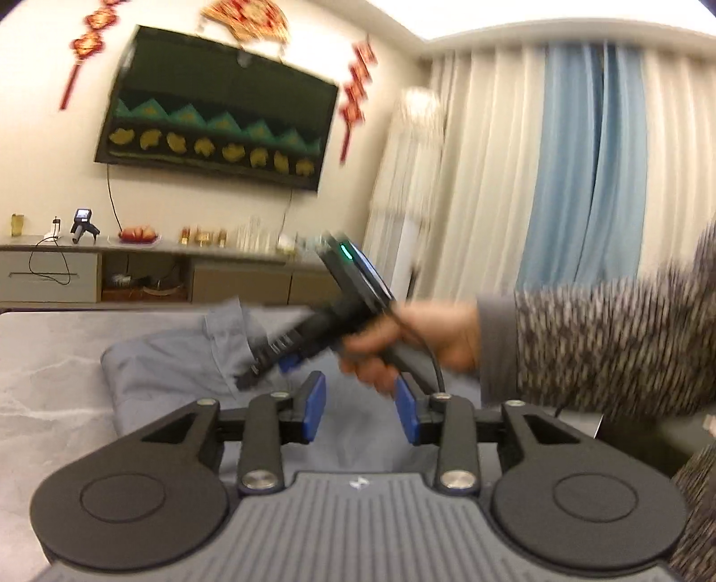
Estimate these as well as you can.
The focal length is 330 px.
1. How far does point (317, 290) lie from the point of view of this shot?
193.3 centimeters
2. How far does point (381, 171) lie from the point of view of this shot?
211.1 centimeters
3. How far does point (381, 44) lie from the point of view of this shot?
199.6 centimeters
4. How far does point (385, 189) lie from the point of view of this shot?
210.7 centimeters
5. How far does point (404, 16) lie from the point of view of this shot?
167.4 centimeters
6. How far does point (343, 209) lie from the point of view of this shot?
227.5 centimeters
